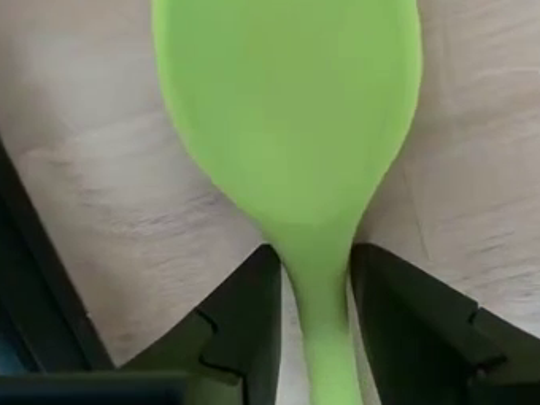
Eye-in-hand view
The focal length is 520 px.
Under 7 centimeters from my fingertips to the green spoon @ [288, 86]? yes
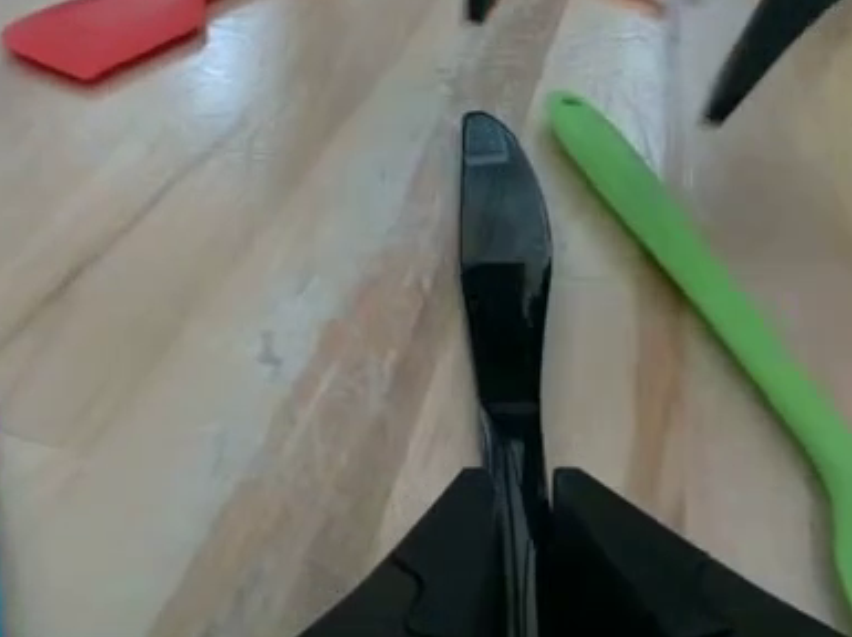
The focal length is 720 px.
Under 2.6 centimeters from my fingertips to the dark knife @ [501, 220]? no
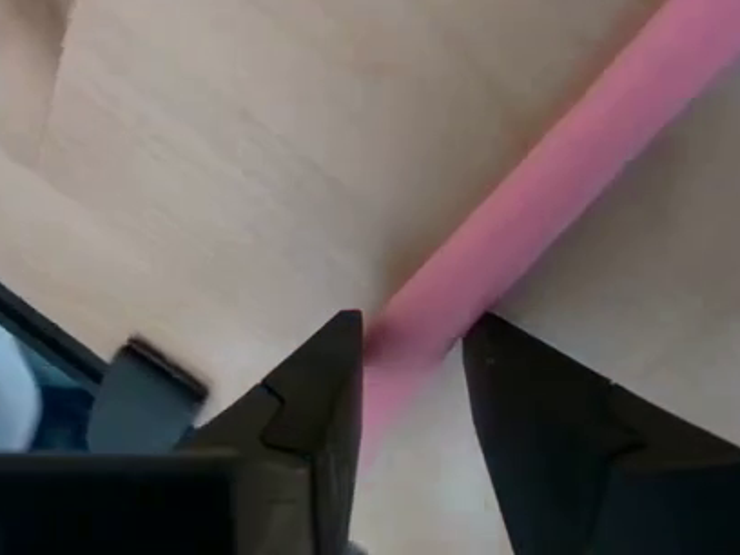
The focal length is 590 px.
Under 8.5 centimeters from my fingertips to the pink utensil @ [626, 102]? yes
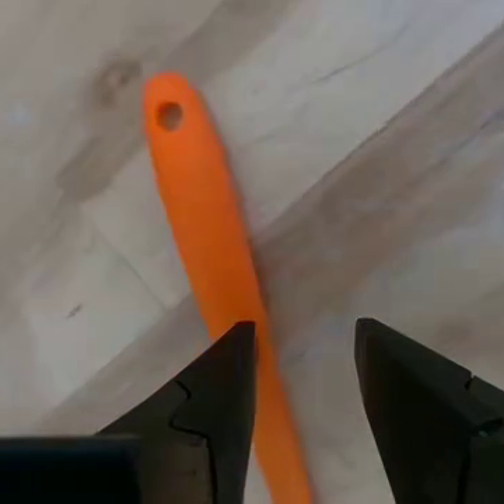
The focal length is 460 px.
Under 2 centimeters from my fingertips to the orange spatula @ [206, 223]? no
